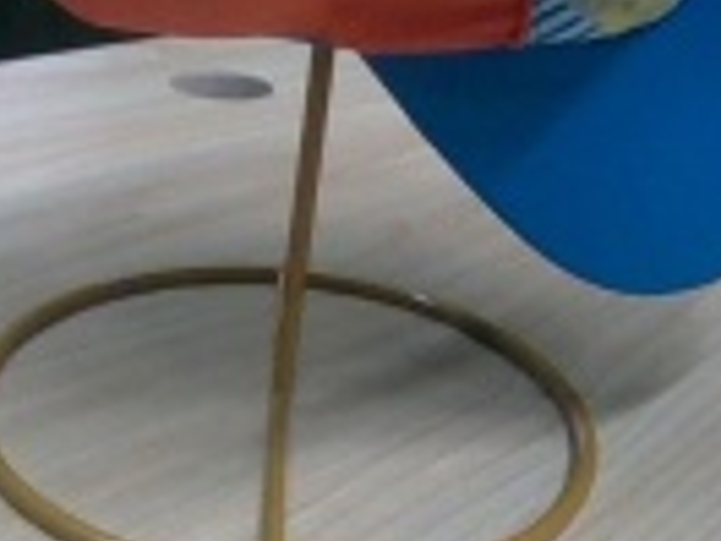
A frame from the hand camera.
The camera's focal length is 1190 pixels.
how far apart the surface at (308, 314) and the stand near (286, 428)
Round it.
The distance separating the surface at (308, 314) and the stand near (286, 428) is roughly 0.07 metres.
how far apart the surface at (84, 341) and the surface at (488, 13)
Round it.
The distance separating the surface at (84, 341) and the surface at (488, 13) is roughly 0.15 metres.
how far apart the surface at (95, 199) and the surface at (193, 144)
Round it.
The distance separating the surface at (95, 199) and the surface at (193, 144) is roughly 0.08 metres.
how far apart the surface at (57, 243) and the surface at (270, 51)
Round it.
The distance separating the surface at (57, 243) and the surface at (270, 51) is roughly 0.28 metres.
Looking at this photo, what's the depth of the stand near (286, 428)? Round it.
Seen from the camera, the stand near (286, 428) lies at a depth of 0.29 metres.
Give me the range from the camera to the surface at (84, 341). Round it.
The surface at (84, 341) sits 0.33 metres from the camera.
